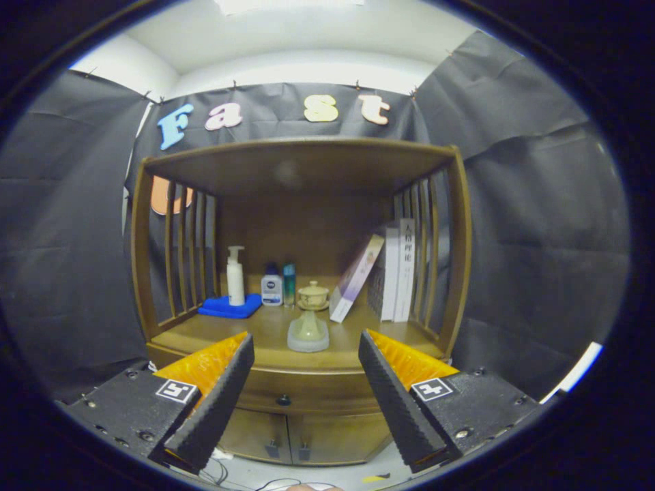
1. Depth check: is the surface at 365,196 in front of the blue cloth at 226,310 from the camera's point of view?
no
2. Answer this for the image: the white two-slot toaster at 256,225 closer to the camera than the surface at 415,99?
not in this picture
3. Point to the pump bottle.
236,277
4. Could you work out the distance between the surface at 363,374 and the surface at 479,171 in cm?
around 98cm
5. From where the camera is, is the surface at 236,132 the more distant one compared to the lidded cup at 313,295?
yes
